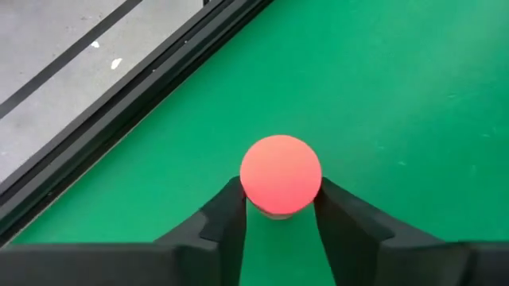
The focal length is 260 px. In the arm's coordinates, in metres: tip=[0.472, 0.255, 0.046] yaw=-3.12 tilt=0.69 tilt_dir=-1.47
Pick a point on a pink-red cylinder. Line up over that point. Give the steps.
Pink-red cylinder: at (280, 174)
Going straight down, the gripper lands at: (280, 190)
Error right in the image ~ 0.000 m
Error up in the image ~ 0.002 m
Image right, in the arm's axes = (cos(yaw), sin(yaw)) = (cos(-3.12), sin(-3.12)) = (-1.000, -0.022)
Image up, in the arm's axes = (-sin(yaw), cos(yaw)) = (0.022, -1.000)
Move = error right * image right + error up * image up = 0.000 * (-1.000, -0.022) + 0.002 * (0.022, -1.000) = (0.000, -0.002) m
Goal = tip + move = (0.472, 0.255) + (0.000, -0.002) = (0.472, 0.253) m
Distance to move = sqrt(0.000**2 + (-0.002)**2) = 0.002 m
Lined up to begin with (within 0.02 m)? 0.002 < 0.02, so yes
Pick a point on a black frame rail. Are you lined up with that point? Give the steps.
Black frame rail: at (120, 104)
Going straight down, the gripper lands at: (280, 190)
Error right in the image ~ -0.095 m
Error up in the image ~ 0.058 m
Image right, in the arm's axes = (cos(yaw), sin(yaw)) = (cos(-3.12), sin(-3.12)) = (-1.000, -0.022)
Image up, in the arm's axes = (-sin(yaw), cos(yaw)) = (0.022, -1.000)
Move = error right * image right + error up * image up = -0.095 * (-1.000, -0.022) + 0.058 * (0.022, -1.000) = (0.096, -0.056) m
Goal = tip + move = (0.472, 0.255) + (0.096, -0.056) = (0.568, 0.199) m
Distance to move = sqrt(0.096**2 + (-0.056)**2) = 0.111 m
Lined up (within 0.02 m)? 0.111 >= 0.02, so no
